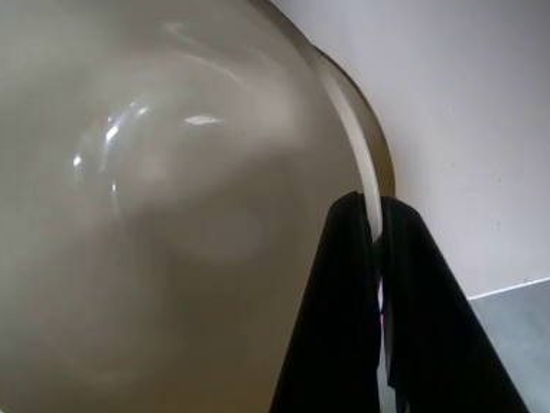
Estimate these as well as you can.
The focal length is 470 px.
How far off is the bowl at (123, 211) from whoever took this picture? (Unit: meters) Digits only. 0.199
What distance separates the surface at (45, 65) from the camera? (Unit: meters) Digits only. 0.172
If I'm looking through this camera, how far away is the surface at (270, 191)? (Unit: meters) Digits only. 0.183
Estimate, in the real 3D scene, the distance from the bowl at (123, 211) to the surface at (270, 191). (Unit: meters) Digits only. 0.061
what depth is the surface at (429, 113) at
(Unit: meters) Digits only. 0.196
